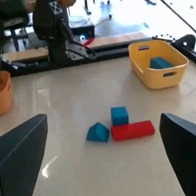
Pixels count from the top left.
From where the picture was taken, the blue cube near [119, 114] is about 39.5 cm away.
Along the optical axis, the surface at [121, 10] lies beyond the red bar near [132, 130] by 345.2 cm.
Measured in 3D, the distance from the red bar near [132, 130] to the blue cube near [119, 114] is 3.6 cm.
